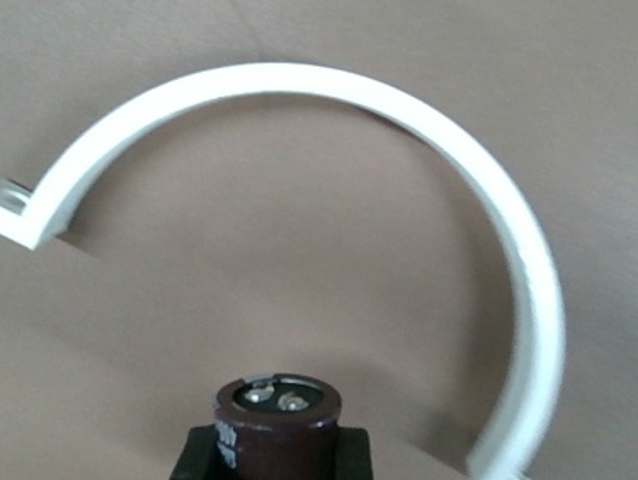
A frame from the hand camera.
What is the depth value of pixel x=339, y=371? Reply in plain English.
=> That's 21.3cm.
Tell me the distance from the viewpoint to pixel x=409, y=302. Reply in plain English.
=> Roughly 20.9cm.
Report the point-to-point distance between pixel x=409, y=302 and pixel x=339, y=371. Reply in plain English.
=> ~3.2cm
